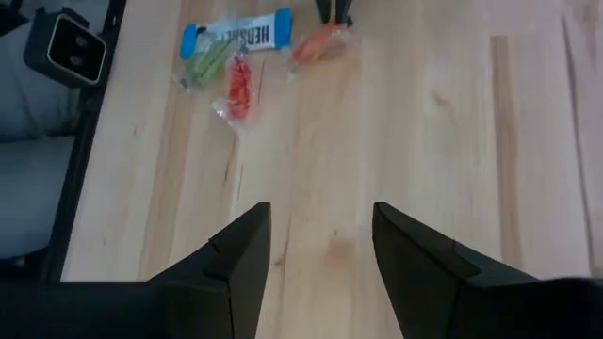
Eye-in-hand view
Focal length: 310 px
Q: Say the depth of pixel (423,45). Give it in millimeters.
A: I'd say 220 mm.
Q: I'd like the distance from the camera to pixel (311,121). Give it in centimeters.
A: Around 22.6 cm.
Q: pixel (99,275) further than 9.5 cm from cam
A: yep
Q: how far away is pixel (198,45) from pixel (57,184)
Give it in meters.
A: approx 0.180 m
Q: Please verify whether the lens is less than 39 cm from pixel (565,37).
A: yep
